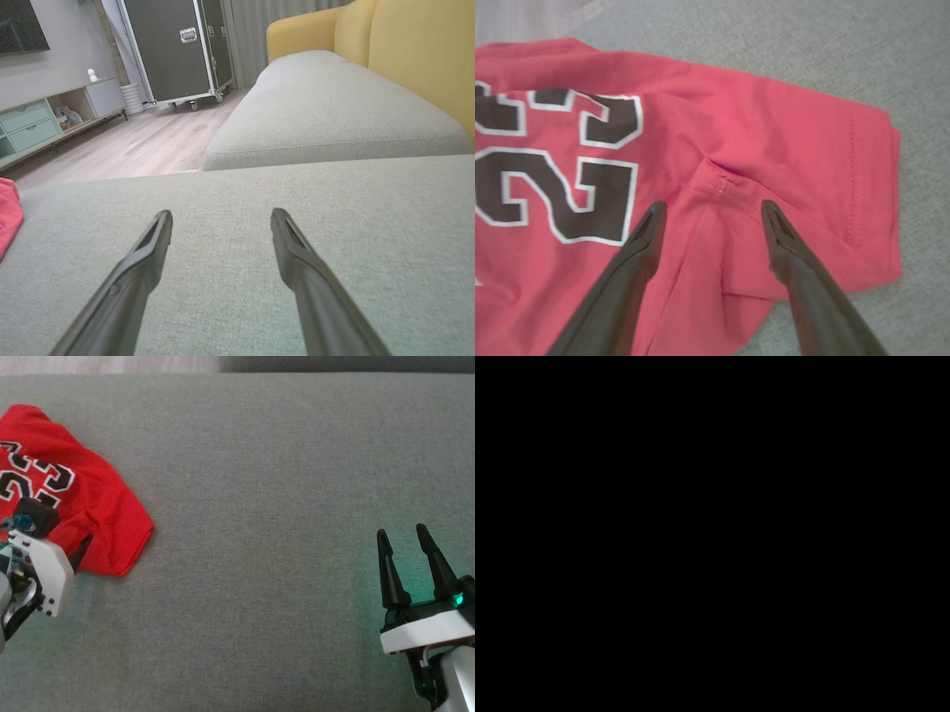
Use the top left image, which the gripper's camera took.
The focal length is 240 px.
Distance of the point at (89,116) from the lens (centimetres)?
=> 244.3 cm.
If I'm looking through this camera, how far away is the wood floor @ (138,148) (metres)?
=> 1.817 m.
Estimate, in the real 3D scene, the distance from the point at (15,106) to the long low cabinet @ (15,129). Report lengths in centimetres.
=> 16.5 cm.
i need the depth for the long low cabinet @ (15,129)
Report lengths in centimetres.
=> 167.4 cm.
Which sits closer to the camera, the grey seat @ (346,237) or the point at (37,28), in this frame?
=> The grey seat @ (346,237).
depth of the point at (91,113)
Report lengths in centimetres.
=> 242.5 cm.
